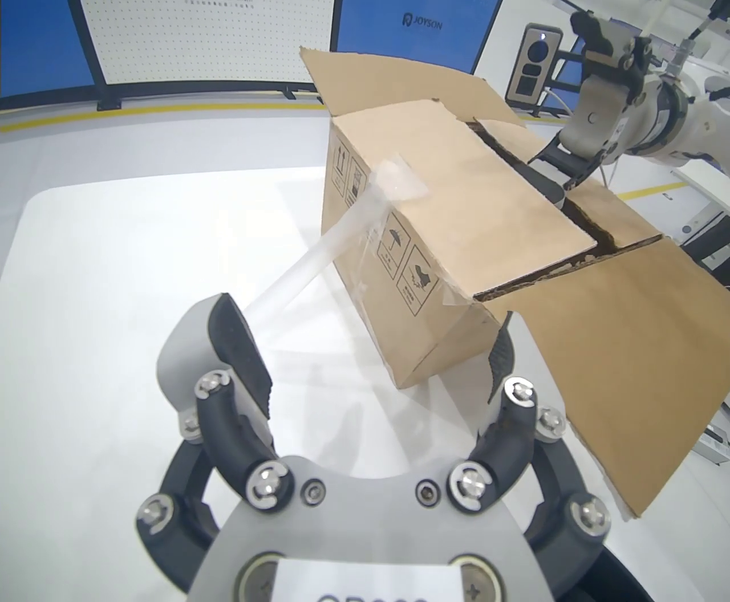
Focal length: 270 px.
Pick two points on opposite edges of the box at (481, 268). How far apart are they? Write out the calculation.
Real size ≈ 20.8 cm
Opposite edges: (391, 375), (543, 197)
Size in pixels = √((543 - 391)² + (375 - 197)²) = 234 px
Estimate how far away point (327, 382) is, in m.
0.275
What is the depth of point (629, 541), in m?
0.503
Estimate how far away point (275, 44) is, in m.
1.744
